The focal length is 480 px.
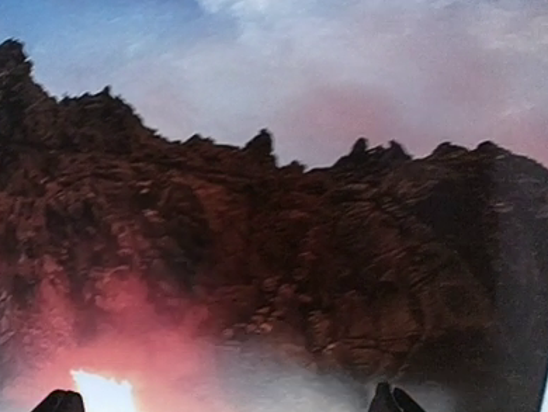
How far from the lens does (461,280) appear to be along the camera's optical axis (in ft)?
0.444

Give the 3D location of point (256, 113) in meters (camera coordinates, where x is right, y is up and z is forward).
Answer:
(-0.005, 0.027, 0.137)

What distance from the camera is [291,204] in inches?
5.43

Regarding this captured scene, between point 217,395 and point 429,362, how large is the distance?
6.6 cm

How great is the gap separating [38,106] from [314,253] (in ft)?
0.328

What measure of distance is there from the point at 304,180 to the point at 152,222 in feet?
0.153

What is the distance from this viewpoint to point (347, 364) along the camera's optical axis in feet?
0.457

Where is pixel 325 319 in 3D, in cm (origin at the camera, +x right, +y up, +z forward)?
(1.5, -3.3, 13.9)

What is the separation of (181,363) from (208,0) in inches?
4.43

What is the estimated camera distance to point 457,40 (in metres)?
0.133

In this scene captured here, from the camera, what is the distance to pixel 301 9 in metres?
0.135

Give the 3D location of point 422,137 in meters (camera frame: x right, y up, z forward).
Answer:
(0.043, 0.019, 0.134)

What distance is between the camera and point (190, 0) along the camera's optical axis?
137 millimetres

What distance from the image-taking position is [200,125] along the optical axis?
13.9 cm

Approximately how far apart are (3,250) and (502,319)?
0.538ft

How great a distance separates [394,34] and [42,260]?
132mm

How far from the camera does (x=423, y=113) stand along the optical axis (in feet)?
0.440

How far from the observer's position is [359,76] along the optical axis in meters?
0.135
